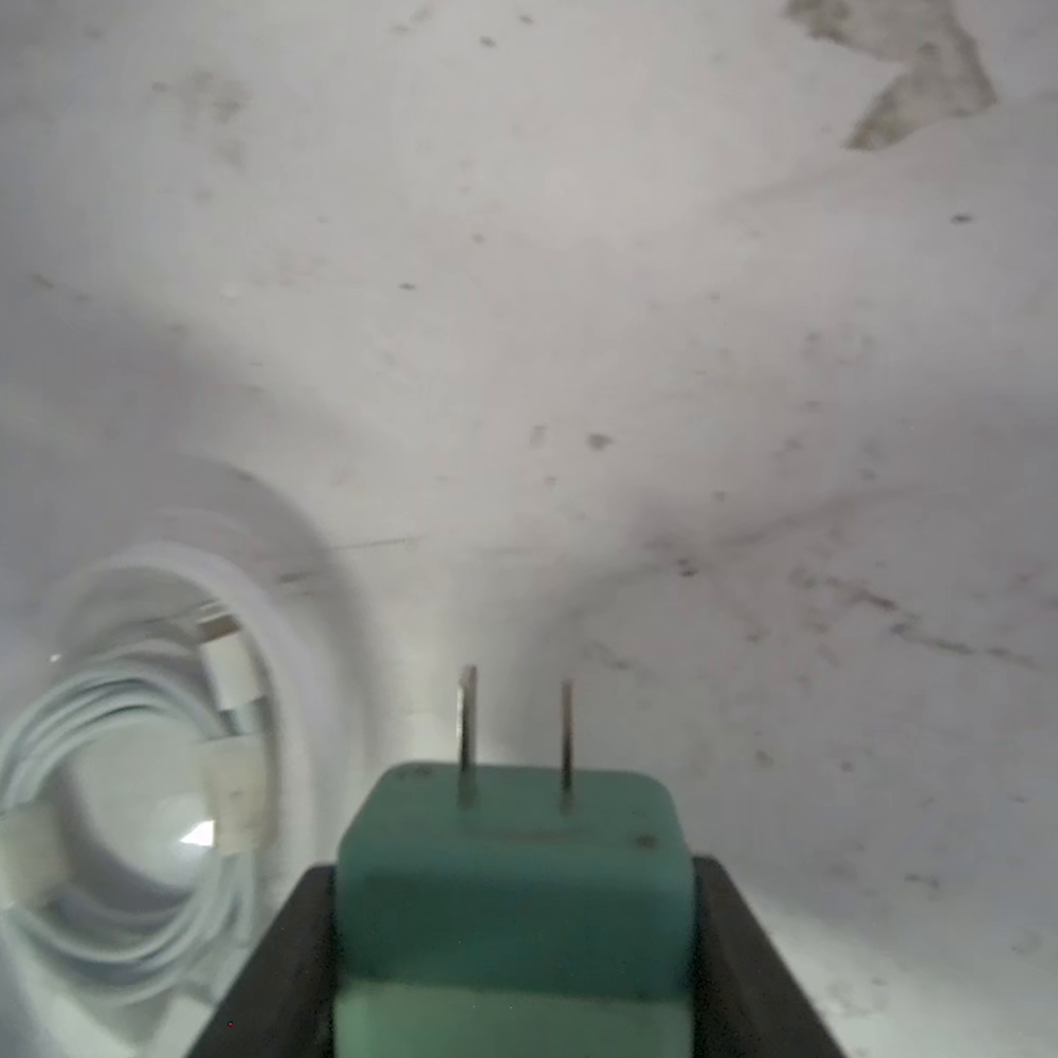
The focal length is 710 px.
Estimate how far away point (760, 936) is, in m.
0.078
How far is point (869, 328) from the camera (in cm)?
11.2
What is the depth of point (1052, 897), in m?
0.106
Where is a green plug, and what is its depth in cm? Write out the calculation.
Pixel: (512, 883)
Edges: (335, 907), (693, 907)
Apparent size = 693 - 335 = 358 px
True size ~ 4.0 cm
Depth = focal length * true size / apparent size = 710 * 4.0 / 358 = 7.9 cm
